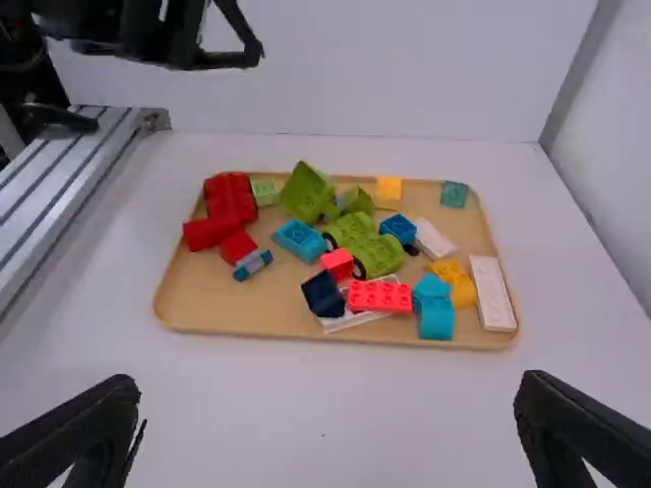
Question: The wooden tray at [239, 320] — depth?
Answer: Roughly 0.41 metres from the viewpoint.

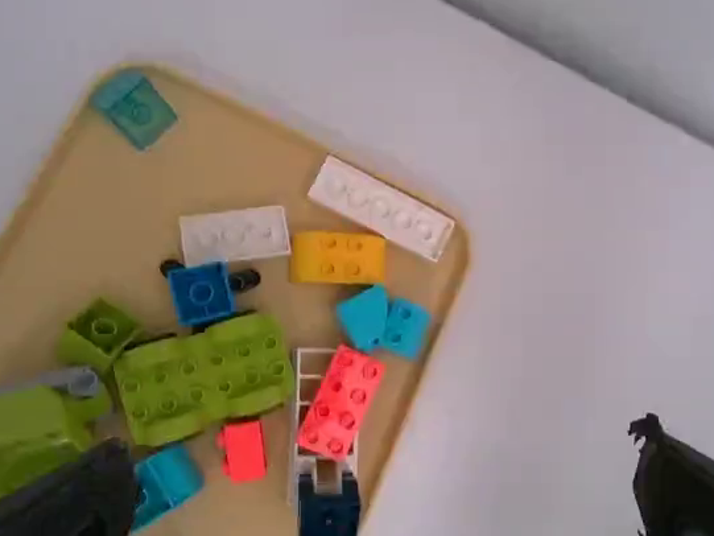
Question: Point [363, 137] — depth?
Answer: Roughly 0.36 metres from the viewpoint.

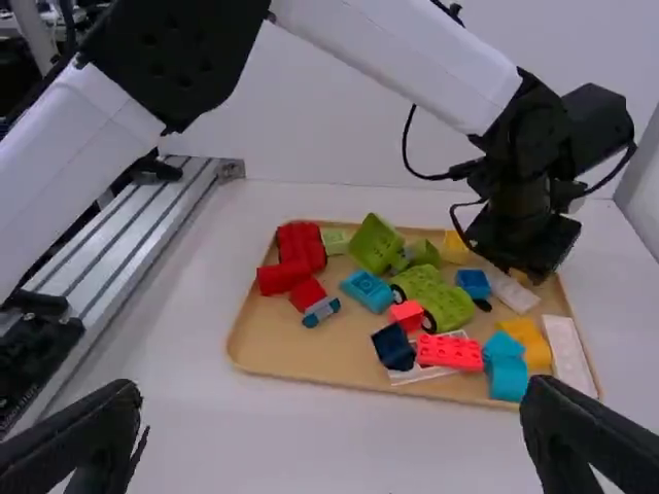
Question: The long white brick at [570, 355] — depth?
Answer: Roughly 0.41 metres from the viewpoint.

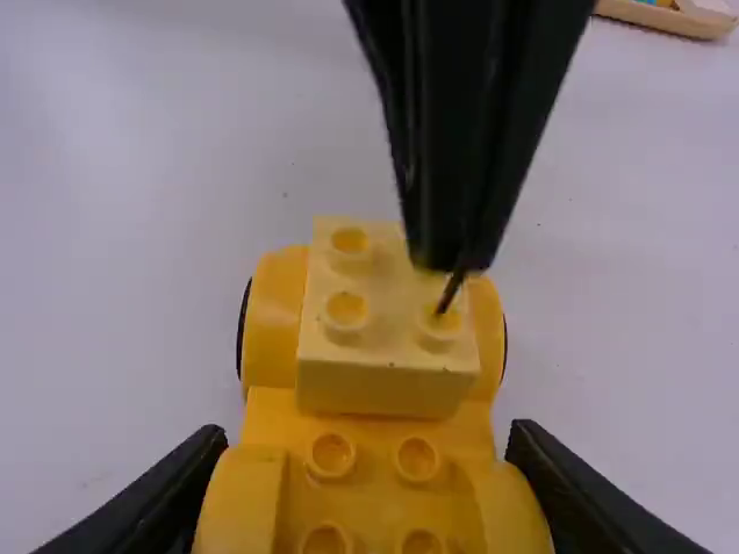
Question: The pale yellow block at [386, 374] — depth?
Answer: Roughly 0.08 metres from the viewpoint.

